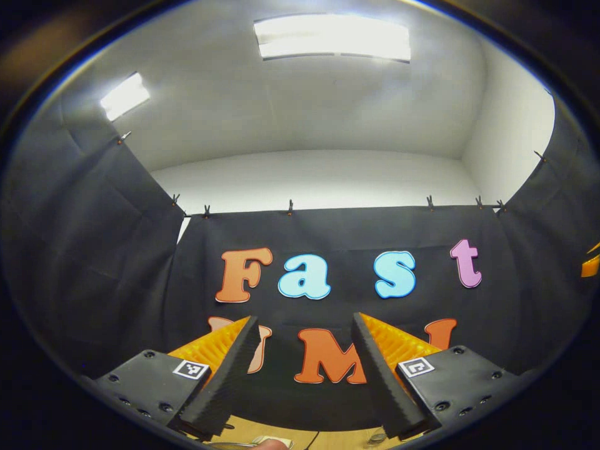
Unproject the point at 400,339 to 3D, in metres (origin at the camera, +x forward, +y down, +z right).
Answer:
(0.079, 0.069, 0.053)

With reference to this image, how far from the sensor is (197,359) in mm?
67

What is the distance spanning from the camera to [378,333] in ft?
0.304

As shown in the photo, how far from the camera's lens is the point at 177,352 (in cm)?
6.7

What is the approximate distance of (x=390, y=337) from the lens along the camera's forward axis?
8.4 centimetres

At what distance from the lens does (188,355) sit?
0.068 meters

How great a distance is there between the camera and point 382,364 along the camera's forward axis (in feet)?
0.208

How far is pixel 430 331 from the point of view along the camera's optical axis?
1.429 feet

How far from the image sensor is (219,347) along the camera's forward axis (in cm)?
8.3

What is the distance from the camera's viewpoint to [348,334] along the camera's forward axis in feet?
1.709
